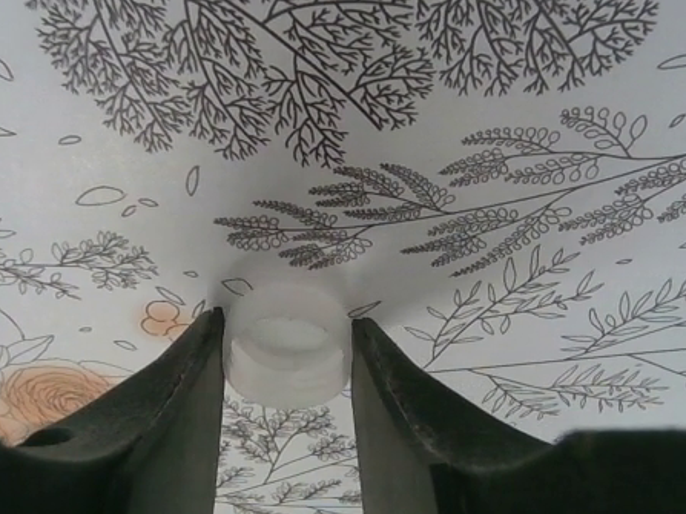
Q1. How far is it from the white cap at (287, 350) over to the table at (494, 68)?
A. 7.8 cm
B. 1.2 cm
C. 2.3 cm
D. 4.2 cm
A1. A

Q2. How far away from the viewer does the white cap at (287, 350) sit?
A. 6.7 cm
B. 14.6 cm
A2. B

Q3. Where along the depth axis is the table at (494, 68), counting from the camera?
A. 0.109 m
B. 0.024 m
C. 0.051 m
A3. A

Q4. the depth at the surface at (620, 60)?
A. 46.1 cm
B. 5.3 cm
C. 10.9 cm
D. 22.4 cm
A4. C

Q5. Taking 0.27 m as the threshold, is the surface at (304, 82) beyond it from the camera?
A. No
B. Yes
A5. A

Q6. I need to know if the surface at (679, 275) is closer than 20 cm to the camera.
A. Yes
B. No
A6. A

